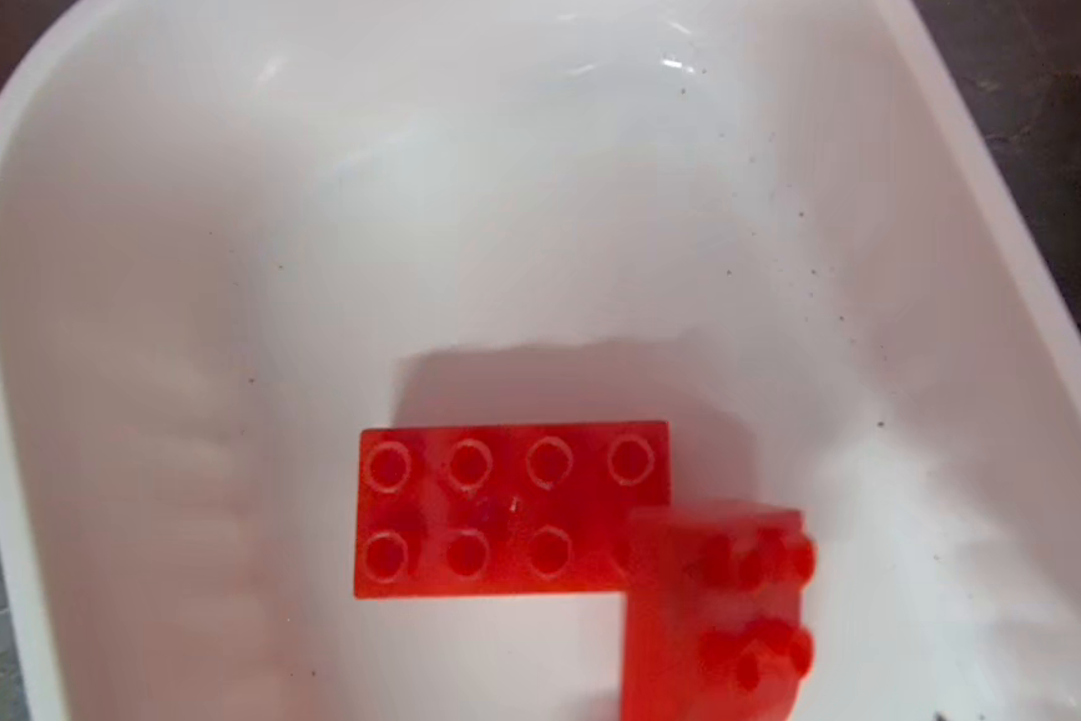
**Shove the smaller brick at pixel (711, 645) toward the oblong brick at pixel (509, 510): does it go right or left in this picture?**
left

**Moving from the smaller brick at pixel (711, 645) to the oblong brick at pixel (509, 510), does the horizontal pixel coordinate increase?**
no

